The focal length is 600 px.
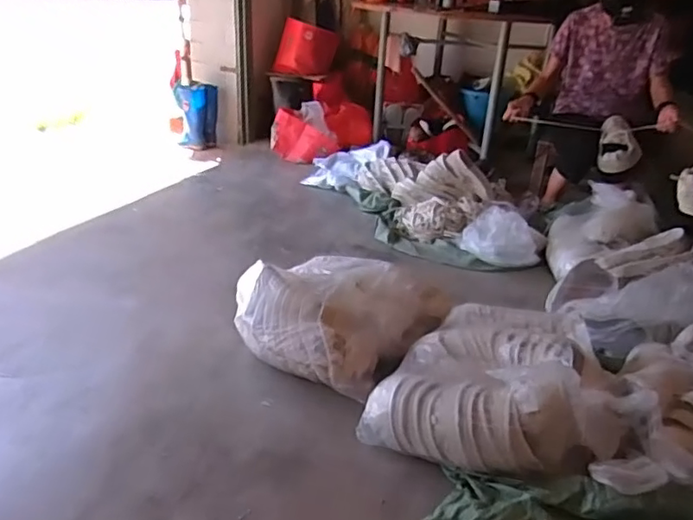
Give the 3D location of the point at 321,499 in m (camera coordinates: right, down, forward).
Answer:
(-0.045, 0.441, 1.096)

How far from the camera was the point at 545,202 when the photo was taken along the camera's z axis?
8.027ft

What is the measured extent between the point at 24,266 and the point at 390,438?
1.51 meters

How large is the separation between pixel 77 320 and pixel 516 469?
4.103ft

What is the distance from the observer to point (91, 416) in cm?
126.8

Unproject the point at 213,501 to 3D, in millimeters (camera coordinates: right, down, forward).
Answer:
(-241, 439, 1085)

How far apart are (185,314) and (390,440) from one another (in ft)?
2.65

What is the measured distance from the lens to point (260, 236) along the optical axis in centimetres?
227.2

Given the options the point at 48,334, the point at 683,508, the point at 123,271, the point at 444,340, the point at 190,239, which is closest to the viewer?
the point at 683,508

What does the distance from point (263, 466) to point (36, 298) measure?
3.534 ft

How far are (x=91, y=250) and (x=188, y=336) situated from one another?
763 mm

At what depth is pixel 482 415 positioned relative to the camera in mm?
1105

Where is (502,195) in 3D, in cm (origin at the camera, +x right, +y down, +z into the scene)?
(67.0, -27.7, 256.3)

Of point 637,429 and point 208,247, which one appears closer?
point 637,429

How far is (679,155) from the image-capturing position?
2240 mm

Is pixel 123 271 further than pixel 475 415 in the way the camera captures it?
Yes

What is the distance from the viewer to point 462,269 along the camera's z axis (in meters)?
2.12

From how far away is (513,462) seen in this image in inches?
43.52

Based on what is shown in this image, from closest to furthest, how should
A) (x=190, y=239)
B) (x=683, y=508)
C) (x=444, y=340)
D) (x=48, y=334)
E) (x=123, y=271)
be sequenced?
(x=683, y=508) → (x=444, y=340) → (x=48, y=334) → (x=123, y=271) → (x=190, y=239)

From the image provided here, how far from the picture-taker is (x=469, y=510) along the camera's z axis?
105.4cm

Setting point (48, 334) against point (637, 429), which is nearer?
point (637, 429)

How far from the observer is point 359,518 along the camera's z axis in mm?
1070

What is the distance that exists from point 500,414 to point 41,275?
5.278 feet
